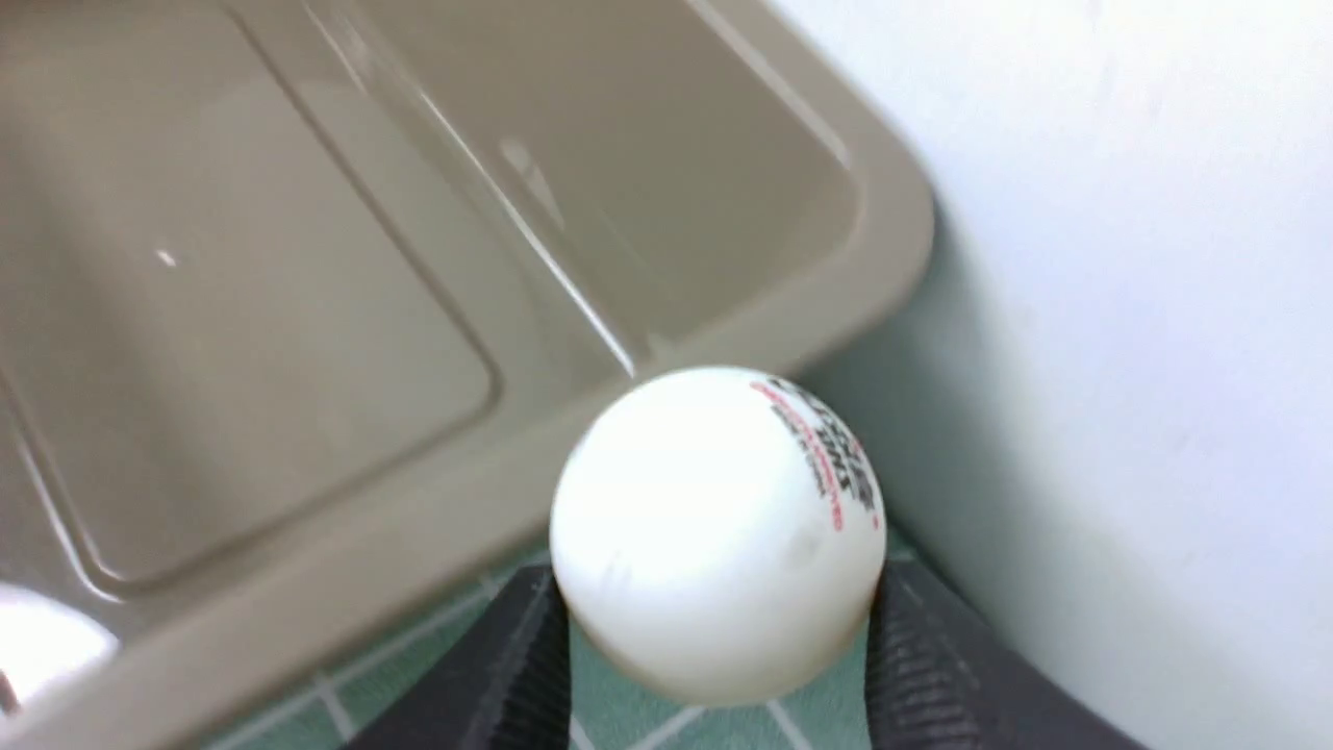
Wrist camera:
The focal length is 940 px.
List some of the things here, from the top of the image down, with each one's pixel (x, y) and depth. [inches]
gray plastic tray: [312, 314]; 8.9 in
white object: [1104, 401]; 6.7 in
white object: [46, 644]; 7.1 in

